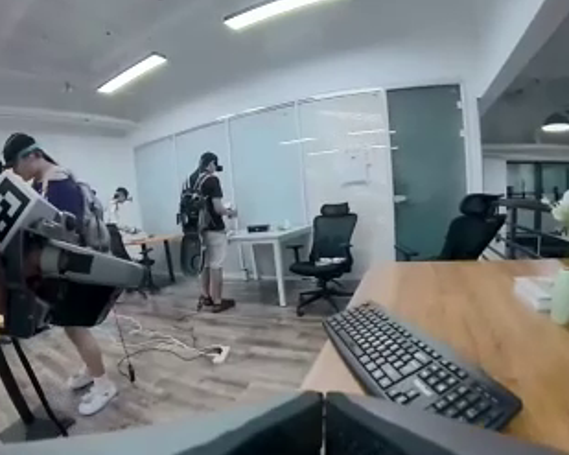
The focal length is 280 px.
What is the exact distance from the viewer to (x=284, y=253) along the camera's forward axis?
11.285 feet

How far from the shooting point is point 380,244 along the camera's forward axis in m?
3.22

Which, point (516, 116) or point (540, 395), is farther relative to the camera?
point (516, 116)

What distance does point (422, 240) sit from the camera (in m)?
3.01

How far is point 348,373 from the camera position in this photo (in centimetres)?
44.3

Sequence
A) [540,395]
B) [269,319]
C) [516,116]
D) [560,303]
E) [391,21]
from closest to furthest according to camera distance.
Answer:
[540,395] < [560,303] < [269,319] < [391,21] < [516,116]

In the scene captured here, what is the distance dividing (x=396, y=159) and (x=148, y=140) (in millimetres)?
4126

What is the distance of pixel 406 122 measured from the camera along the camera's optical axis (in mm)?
2971

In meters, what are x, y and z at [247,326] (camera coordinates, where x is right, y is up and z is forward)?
(-0.350, -0.900, 2.438)

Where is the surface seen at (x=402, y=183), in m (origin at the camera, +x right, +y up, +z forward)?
(1.367, 0.540, 3.056)

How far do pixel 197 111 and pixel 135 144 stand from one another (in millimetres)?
1555

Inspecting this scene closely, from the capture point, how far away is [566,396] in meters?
0.24

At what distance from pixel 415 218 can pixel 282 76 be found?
8.346 ft

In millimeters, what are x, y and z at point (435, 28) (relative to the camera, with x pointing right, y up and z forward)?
(1694, 2426, 2650)

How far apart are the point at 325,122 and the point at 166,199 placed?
9.506 feet

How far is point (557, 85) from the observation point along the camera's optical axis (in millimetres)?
3433

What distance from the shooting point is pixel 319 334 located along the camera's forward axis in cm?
214.3

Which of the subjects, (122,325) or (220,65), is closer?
(122,325)

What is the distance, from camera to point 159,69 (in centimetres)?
406.3

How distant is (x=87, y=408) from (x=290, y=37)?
4.32 m

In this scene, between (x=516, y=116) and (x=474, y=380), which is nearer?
(x=474, y=380)

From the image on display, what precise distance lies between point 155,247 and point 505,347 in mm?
4931

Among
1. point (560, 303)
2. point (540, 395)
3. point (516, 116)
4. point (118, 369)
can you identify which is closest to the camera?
point (540, 395)
